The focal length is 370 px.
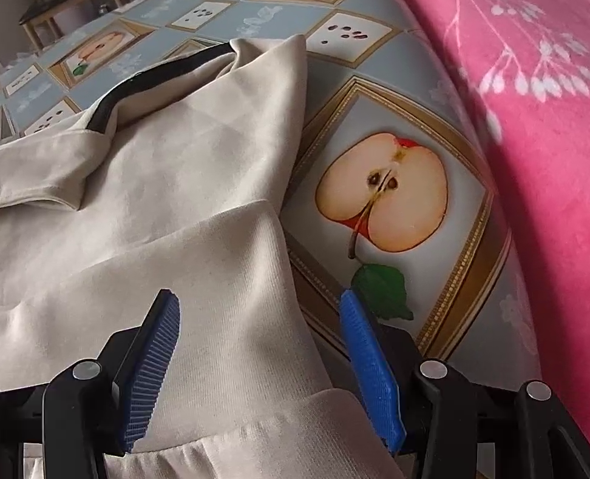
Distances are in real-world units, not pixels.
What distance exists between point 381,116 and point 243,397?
0.159 meters

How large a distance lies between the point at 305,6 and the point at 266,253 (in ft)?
0.857

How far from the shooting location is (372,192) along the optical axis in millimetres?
174

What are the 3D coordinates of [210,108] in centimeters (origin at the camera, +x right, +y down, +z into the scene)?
(-5.1, -8.0, 21.5)

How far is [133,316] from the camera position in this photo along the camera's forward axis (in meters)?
0.143

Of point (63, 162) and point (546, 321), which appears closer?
point (546, 321)

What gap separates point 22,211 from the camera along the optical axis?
0.707 feet

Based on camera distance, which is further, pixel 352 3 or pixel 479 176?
pixel 352 3

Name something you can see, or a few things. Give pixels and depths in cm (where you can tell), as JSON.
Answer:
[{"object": "pink floral blanket", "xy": [584, 112]}, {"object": "fruit-print tablecloth", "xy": [372, 51], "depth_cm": 22.8}, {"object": "cream sweatshirt", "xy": [141, 233], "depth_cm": 17.2}, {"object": "black neck band", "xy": [147, 79]}]

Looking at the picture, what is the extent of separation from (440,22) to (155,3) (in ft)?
1.299

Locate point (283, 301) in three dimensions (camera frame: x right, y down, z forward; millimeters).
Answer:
(-4, 22, 134)

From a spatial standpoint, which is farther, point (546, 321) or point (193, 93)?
point (193, 93)

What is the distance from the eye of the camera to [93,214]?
0.191m

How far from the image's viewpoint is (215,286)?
0.144 meters

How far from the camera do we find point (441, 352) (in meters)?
0.131

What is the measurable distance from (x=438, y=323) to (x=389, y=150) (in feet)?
0.299

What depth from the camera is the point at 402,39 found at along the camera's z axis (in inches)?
9.21

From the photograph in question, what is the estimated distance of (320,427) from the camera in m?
0.101
